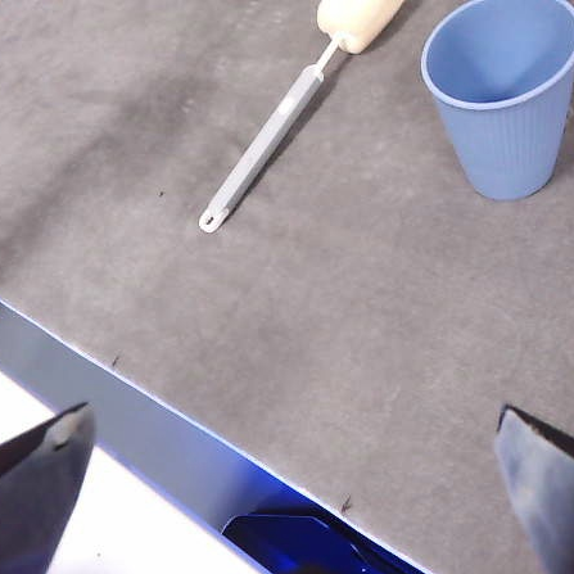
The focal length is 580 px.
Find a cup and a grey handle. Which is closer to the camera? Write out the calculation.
Cup: at (498, 63), depth ≈ 35.5 cm
Grey handle: at (310, 80), depth ≈ 48.3 cm
Compare the depths: 35.5 < 48.3
Closer: cup
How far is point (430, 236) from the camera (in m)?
0.40
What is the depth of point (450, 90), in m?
0.35
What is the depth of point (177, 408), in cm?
41.5
